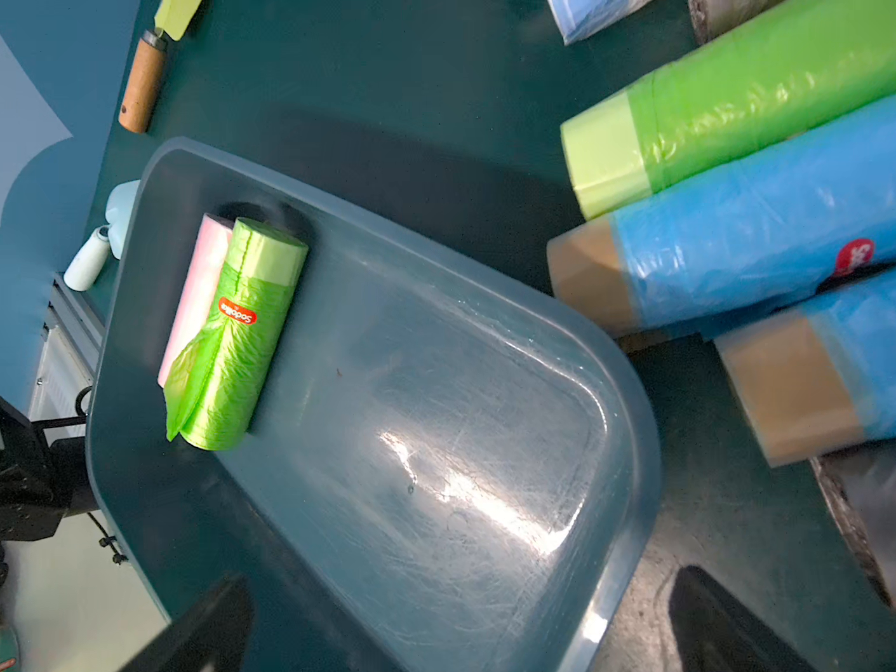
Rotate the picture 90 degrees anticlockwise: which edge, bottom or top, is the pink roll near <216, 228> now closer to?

bottom

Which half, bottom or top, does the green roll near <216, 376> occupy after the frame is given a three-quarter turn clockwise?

bottom

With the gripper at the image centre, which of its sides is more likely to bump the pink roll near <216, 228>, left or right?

left

